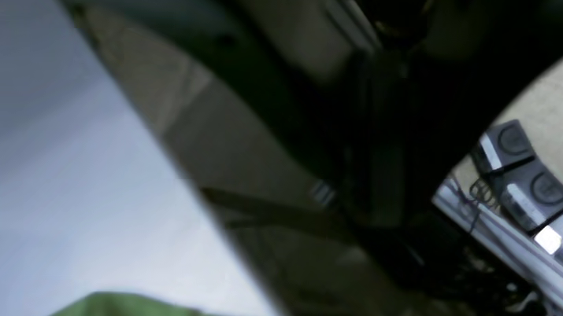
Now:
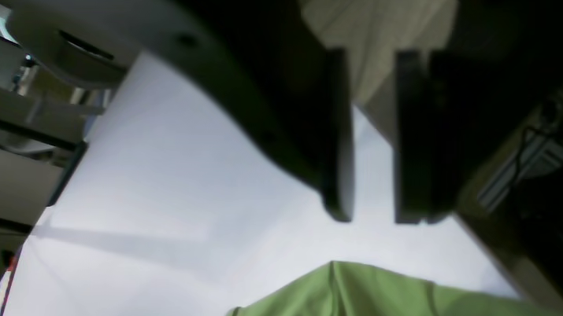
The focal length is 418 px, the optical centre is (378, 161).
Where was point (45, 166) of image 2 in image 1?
out of view
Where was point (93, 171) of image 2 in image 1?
out of view
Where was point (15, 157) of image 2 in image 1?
out of view
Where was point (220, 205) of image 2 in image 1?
out of view
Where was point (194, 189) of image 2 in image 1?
out of view
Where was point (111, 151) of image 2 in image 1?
out of view
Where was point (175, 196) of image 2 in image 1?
out of view
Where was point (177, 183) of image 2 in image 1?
out of view
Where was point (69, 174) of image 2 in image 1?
out of view
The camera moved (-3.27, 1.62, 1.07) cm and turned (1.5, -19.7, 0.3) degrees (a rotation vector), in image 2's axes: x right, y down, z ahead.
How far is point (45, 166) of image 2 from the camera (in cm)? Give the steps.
Same point in image 1: out of view, so can't triangulate
Depth by eye: about 320.6 cm
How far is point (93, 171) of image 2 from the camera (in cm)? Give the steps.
Same point in image 1: out of view, so can't triangulate
Depth by eye: about 71.7 cm
